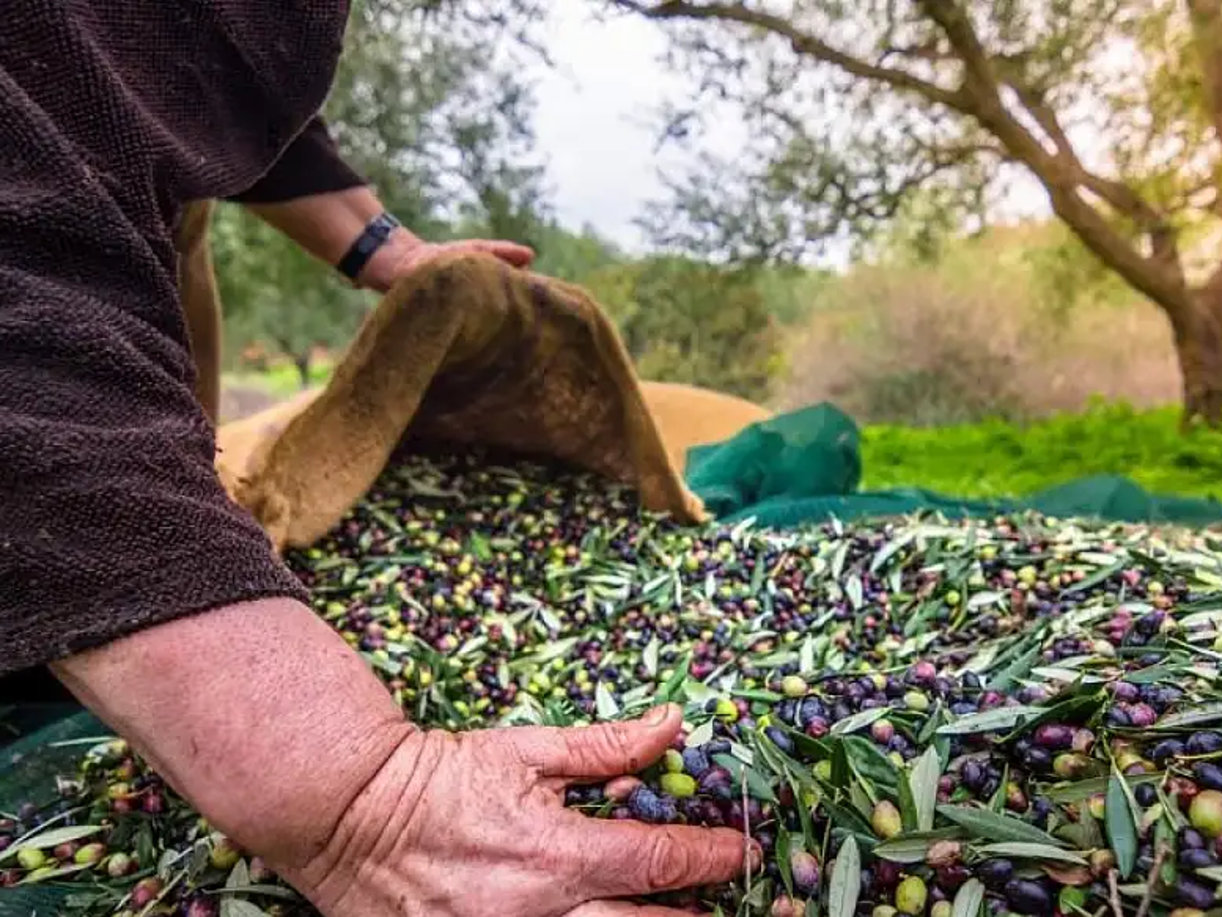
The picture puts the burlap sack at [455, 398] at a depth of 1193 millimetres.
